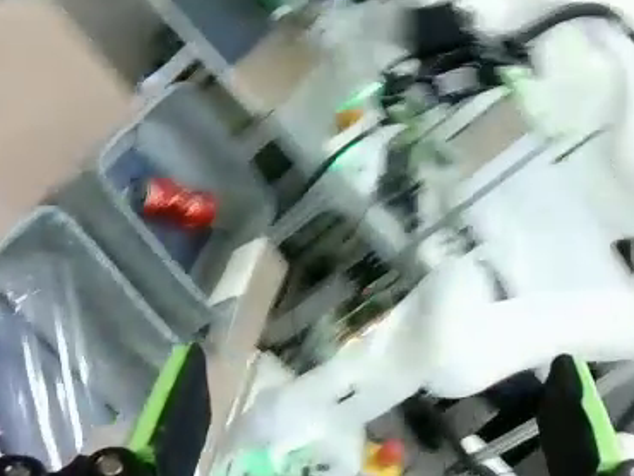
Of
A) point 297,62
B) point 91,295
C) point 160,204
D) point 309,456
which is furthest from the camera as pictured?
point 297,62

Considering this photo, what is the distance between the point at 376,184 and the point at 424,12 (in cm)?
139.8

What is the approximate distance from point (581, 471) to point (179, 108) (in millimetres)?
782

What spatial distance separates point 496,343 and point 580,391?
2.098 feet

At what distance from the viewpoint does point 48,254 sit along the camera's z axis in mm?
530

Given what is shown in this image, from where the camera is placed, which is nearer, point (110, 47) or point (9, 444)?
point (9, 444)

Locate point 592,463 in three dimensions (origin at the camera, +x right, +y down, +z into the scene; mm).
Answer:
(51, 42, 103)

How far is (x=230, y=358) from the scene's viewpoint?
0.758 meters

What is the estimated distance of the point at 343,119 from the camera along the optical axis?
2.132 metres

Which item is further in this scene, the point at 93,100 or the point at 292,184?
the point at 292,184

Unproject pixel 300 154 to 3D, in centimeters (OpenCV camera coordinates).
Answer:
(-4.8, -24.0, 178.9)

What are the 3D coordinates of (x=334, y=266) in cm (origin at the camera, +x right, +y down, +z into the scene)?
(6.2, 9.9, 215.9)

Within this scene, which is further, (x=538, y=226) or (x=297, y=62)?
(x=297, y=62)

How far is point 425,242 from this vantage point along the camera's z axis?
188.4cm

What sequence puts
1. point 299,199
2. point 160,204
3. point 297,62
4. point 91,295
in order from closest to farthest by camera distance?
point 91,295 → point 160,204 → point 299,199 → point 297,62

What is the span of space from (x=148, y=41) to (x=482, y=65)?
9.461 feet

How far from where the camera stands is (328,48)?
268.8 cm

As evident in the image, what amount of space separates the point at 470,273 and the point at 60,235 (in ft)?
1.679

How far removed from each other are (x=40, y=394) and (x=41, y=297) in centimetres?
9.2

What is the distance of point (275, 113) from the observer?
1760 millimetres

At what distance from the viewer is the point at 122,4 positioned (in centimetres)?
311.0

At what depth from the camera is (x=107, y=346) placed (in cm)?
56.3

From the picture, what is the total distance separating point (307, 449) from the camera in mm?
886
